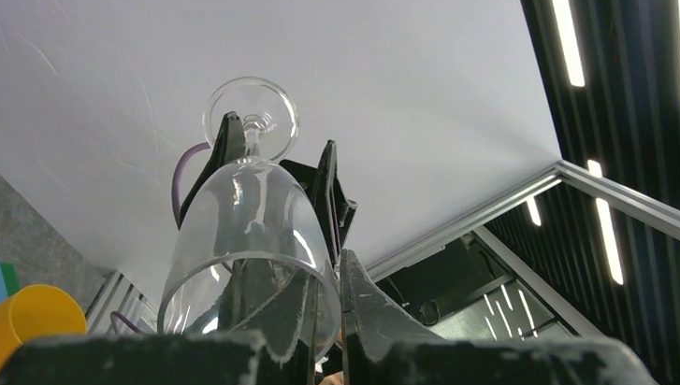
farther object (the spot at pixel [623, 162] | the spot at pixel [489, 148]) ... spot at pixel [623, 162]
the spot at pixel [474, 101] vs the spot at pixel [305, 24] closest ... spot at pixel [305, 24]
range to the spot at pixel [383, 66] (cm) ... 74.1
